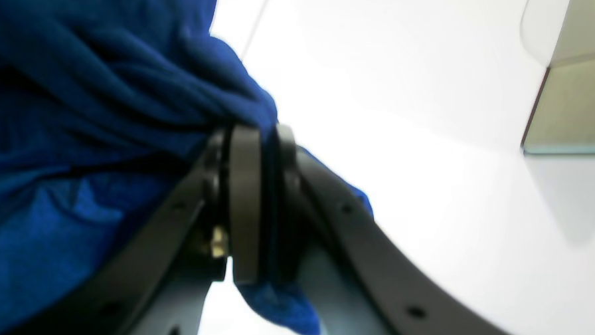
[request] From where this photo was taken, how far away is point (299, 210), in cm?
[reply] 9.0 centimeters
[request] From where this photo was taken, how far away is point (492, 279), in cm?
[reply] 42.6 centimeters
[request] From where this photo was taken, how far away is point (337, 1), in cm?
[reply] 32.5 centimeters
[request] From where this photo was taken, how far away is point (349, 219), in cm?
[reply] 7.9 centimeters
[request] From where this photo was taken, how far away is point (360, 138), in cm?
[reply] 34.2 centimeters
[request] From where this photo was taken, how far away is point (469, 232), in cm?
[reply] 40.7 centimeters
